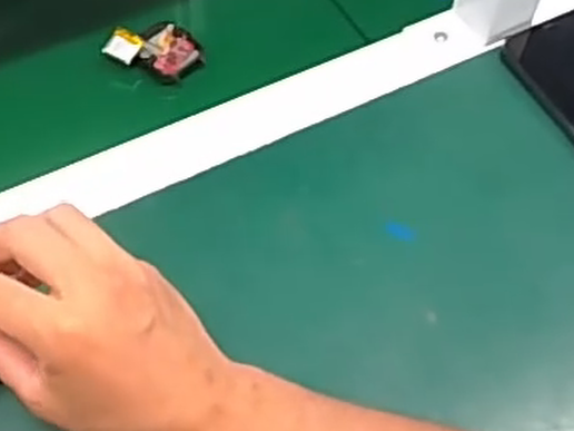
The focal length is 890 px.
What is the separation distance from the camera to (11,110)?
55.4cm

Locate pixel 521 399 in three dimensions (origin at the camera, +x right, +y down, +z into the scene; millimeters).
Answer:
(123, 96, 469)

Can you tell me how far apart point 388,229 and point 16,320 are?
231 mm

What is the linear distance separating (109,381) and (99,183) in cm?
18.5

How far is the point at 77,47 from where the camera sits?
0.562 m

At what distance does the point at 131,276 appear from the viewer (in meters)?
0.381

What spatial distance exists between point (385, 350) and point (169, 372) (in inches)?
5.93

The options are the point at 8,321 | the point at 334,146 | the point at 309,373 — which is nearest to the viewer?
the point at 8,321

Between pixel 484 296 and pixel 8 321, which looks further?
pixel 484 296

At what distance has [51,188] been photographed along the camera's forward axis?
520 millimetres

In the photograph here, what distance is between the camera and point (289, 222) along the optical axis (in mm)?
518

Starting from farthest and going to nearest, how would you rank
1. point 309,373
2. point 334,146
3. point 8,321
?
1. point 334,146
2. point 309,373
3. point 8,321

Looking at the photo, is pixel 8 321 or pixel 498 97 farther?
pixel 498 97

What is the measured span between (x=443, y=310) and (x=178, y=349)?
17.1 cm

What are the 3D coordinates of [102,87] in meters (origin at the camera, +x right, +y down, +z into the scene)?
(-0.118, -0.082, 0.571)

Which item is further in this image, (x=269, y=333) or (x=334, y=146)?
(x=334, y=146)

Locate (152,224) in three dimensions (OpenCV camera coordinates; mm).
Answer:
(-77, 5, 512)

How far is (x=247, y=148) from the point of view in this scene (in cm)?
54.2

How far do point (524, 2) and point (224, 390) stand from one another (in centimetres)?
33.4

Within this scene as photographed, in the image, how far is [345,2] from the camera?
2.030 ft

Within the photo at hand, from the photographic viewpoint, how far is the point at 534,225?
0.514 m

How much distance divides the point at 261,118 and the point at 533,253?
0.181m

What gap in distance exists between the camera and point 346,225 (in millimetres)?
518
